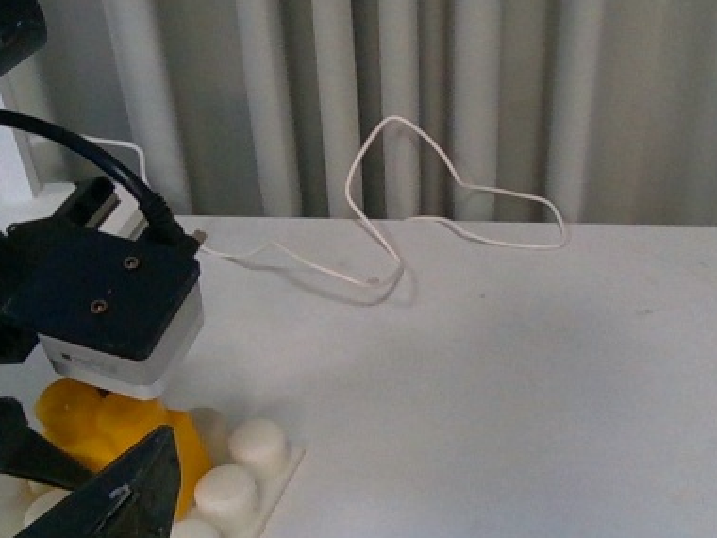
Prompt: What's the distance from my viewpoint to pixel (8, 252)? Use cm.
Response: 25 centimetres

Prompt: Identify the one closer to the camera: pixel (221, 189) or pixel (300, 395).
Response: pixel (300, 395)

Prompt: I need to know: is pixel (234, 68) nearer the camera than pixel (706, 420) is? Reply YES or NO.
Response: NO

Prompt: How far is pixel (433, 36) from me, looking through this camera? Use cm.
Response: 55 centimetres

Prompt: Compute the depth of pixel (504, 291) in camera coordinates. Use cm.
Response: 49 centimetres

